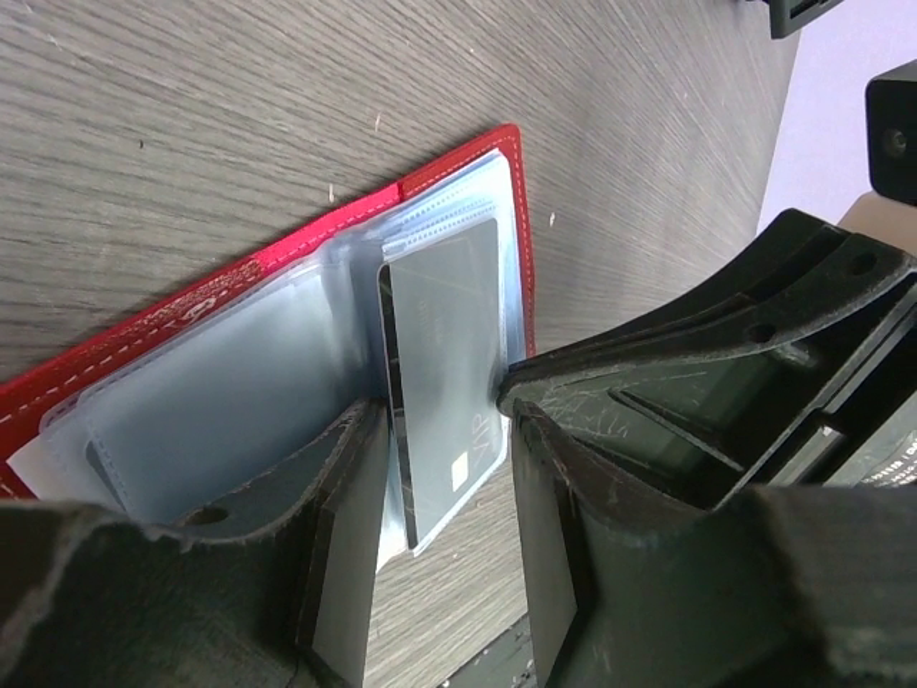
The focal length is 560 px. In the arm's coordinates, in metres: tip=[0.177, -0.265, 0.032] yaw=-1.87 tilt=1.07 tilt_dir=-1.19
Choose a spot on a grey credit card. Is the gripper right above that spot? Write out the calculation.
Grey credit card: at (437, 290)
Where the gripper would land: (425, 409)
Gap right in the picture ≈ 0.005 m
Gap up in the picture ≈ 0.032 m
Picture right, in the arm's axes = (cos(yaw), sin(yaw)) = (cos(-1.87), sin(-1.87)) = (-0.295, -0.956)
Picture up, in the arm's axes = (-sin(yaw), cos(yaw)) = (0.956, -0.295)
Move = gap right × picture right + gap up × picture up = 0.005 × (-0.295, -0.956) + 0.032 × (0.956, -0.295) = (0.029, -0.014) m
New position = tip + move = (0.177, -0.265) + (0.029, -0.014) = (0.206, -0.279) m
Distance to move = √(0.029² + (-0.014)²) = 0.032 m
Lined up (within 0.02 m)? 0.032 ≥ 0.02, so no
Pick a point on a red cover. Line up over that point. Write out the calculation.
Red cover: at (30, 394)
Where the gripper would land: (425, 409)
Gap right in the picture ≈ -0.083 m
Gap up in the picture ≈ 0.028 m
Picture right, in the arm's axes = (cos(yaw), sin(yaw)) = (cos(-1.87), sin(-1.87)) = (-0.295, -0.956)
Picture up, in the arm's axes = (-sin(yaw), cos(yaw)) = (0.956, -0.295)
Move = gap right × picture right + gap up × picture up = -0.083 × (-0.295, -0.956) + 0.028 × (0.956, -0.295) = (0.051, 0.071) m
New position = tip + move = (0.177, -0.265) + (0.051, 0.071) = (0.228, -0.194) m
Distance to move = √(0.051² + 0.071²) = 0.087 m
Lined up already (within 0.02 m)? 0.087 ≥ 0.02, so no
